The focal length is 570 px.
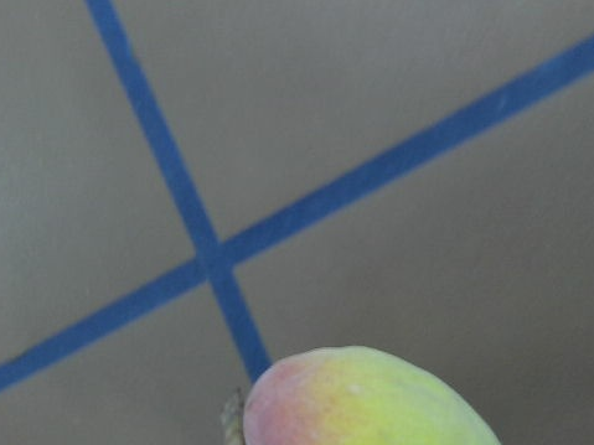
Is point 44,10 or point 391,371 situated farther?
point 44,10

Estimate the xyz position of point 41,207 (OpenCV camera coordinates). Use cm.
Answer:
(-10.2, -0.6, 23.0)

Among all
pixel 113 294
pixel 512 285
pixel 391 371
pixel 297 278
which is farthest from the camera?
pixel 113 294

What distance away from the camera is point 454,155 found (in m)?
0.182

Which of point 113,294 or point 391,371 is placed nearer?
point 391,371

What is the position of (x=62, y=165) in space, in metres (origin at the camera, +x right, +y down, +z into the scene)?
(-0.093, -0.023, 0.227)

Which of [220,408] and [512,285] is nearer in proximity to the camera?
[512,285]

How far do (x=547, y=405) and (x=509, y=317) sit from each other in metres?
0.028

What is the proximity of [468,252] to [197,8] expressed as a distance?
0.427ft

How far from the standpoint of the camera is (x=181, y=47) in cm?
21.2

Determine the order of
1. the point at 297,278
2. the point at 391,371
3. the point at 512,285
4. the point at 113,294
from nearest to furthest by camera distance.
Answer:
1. the point at 391,371
2. the point at 512,285
3. the point at 297,278
4. the point at 113,294

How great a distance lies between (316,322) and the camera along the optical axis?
0.638 feet

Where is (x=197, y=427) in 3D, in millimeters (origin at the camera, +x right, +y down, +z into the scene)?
(-36, 74, 208)

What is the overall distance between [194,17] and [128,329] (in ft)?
0.389

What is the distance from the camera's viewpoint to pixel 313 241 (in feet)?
0.642

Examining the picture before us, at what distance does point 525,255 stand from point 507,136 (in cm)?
3.7

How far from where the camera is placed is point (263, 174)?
0.201 meters

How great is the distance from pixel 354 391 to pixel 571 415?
0.260 ft

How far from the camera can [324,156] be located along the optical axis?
19.5 cm

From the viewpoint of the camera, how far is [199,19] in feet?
0.689

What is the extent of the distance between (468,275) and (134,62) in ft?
0.475

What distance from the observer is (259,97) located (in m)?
0.202

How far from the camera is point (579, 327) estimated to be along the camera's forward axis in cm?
17.0
